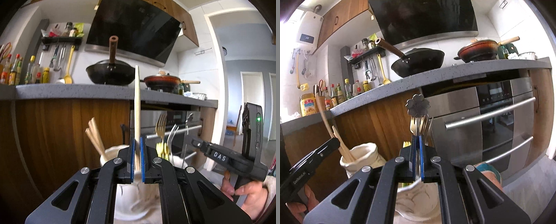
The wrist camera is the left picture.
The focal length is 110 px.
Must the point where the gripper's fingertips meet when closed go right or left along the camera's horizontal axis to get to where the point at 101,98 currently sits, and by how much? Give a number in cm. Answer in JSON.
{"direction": "left", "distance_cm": 12.0}

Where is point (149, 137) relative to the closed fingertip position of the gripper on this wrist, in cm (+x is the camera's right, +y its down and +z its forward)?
(4.9, 6.3, 30.1)

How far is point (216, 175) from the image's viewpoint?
814 millimetres

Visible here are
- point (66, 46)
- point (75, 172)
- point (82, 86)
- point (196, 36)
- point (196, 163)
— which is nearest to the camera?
point (82, 86)

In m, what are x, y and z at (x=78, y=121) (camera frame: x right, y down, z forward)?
(-0.203, 0.027, 0.321)

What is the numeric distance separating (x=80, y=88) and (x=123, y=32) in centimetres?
81.0

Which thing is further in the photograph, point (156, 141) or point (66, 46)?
point (66, 46)

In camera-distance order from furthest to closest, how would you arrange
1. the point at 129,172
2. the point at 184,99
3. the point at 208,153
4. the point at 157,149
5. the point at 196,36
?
the point at 196,36
the point at 184,99
the point at 157,149
the point at 208,153
the point at 129,172

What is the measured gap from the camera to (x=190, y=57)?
1.193 meters

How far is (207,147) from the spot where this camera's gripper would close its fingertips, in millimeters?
109

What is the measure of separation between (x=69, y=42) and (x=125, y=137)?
917 millimetres

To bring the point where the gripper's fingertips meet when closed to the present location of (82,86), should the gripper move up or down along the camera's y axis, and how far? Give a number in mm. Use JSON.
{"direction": "up", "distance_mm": 121}

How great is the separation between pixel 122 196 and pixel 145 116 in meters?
0.366

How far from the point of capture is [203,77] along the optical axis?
3.502 ft

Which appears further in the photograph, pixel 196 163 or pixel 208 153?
pixel 196 163

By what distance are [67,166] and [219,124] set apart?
4.356ft

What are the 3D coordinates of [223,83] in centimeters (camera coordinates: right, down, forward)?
(92.8, -32.9, 84.9)

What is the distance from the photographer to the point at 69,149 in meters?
0.309

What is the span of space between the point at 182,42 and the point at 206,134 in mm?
1123

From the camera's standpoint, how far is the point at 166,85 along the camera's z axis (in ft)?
2.639

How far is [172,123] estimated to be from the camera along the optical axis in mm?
567

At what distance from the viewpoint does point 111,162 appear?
79mm

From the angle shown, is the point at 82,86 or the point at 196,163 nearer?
the point at 82,86

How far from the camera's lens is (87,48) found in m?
0.719

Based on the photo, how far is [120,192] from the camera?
0.393ft

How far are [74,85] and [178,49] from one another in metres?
1.513

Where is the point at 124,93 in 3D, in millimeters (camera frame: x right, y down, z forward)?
(-48, -72, 369)
